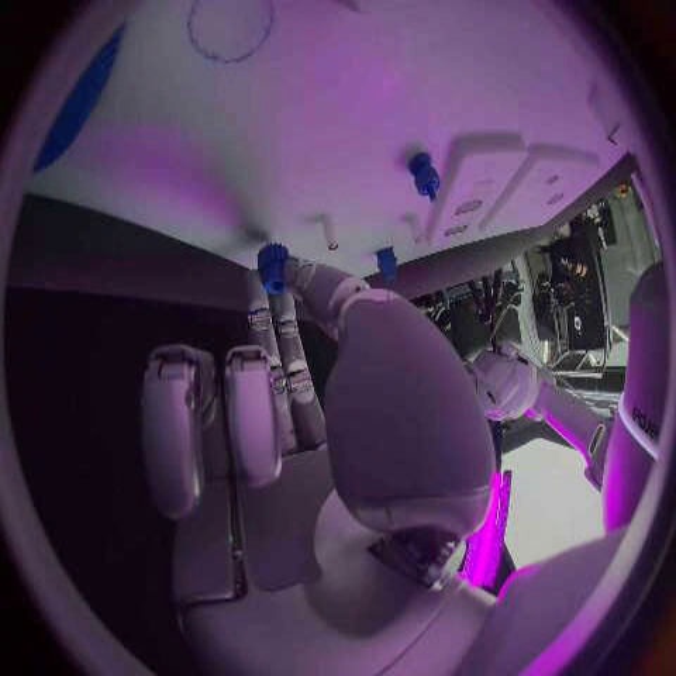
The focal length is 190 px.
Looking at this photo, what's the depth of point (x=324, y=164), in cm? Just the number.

8.0

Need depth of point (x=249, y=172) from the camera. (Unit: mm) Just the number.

71

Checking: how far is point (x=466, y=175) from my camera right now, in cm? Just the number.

8.8

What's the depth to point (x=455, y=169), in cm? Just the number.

8.5

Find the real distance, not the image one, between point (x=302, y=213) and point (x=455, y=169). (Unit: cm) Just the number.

10.1

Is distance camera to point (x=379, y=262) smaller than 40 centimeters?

yep

